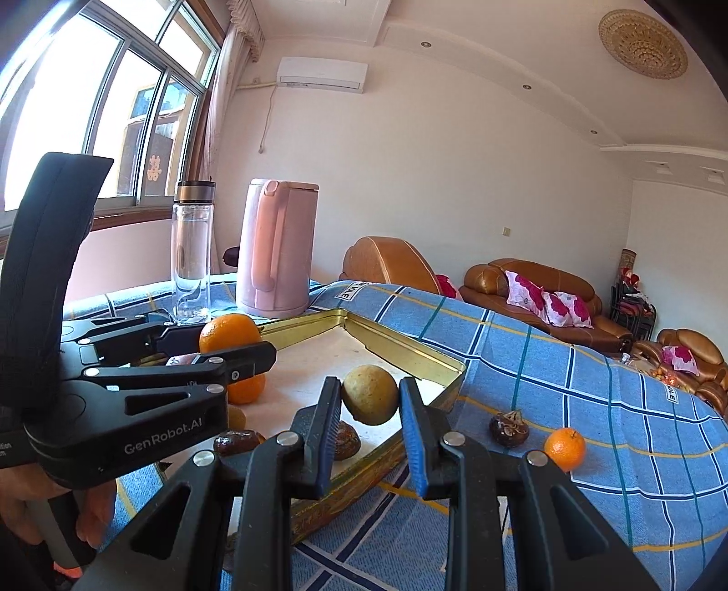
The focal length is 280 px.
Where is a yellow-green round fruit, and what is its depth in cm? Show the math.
Position in the image: (370, 394)
Opposite edges: (370, 364), (370, 425)
Size in pixels = 425 - 364 = 61 px
Physical size ≈ 2.6 cm
Distance = focal length * physical size / size in pixels = 280 * 2.6 / 61 = 11.9 cm
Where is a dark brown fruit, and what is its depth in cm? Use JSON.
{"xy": [347, 440], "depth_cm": 19.0}
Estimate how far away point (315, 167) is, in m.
2.20
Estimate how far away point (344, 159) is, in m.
2.21
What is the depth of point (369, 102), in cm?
202.0
